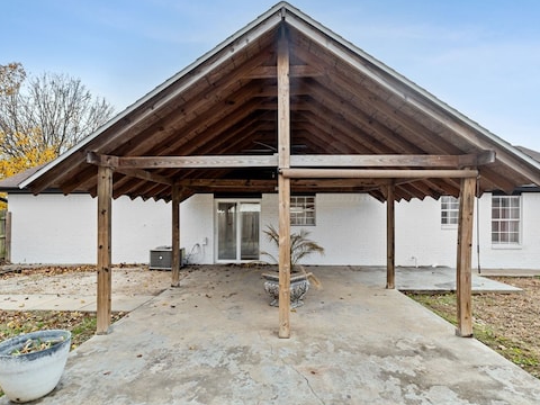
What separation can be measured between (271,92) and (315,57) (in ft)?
3.24

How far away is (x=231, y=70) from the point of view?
12.8ft

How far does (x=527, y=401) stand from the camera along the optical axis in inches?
95.3

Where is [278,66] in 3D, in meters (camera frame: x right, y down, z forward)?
(0.12, -1.72, 3.82)

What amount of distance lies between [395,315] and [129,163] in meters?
4.85

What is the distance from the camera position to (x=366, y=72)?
3539mm

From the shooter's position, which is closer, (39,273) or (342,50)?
(342,50)

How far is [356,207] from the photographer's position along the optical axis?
9.89 meters

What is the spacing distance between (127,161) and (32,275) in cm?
723

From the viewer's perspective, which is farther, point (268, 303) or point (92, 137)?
point (268, 303)

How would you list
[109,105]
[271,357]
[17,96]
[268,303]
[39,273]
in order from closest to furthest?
1. [271,357]
2. [268,303]
3. [39,273]
4. [17,96]
5. [109,105]

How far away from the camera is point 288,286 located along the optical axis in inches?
152

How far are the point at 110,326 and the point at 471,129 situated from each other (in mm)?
5625

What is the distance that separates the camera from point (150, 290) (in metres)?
6.81

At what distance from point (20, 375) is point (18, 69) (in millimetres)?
20272

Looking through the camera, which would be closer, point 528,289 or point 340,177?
point 340,177

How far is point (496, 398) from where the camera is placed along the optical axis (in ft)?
8.03

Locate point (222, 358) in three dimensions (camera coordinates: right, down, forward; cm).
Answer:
(-54, 179, 329)

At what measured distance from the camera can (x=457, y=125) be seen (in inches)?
143

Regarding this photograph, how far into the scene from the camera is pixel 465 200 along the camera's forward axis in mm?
3928

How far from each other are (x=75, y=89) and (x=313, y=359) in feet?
69.1

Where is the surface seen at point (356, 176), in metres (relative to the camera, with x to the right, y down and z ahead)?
(1.17, -0.35, 3.94)

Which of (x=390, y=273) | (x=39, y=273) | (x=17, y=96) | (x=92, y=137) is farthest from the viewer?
(x=17, y=96)
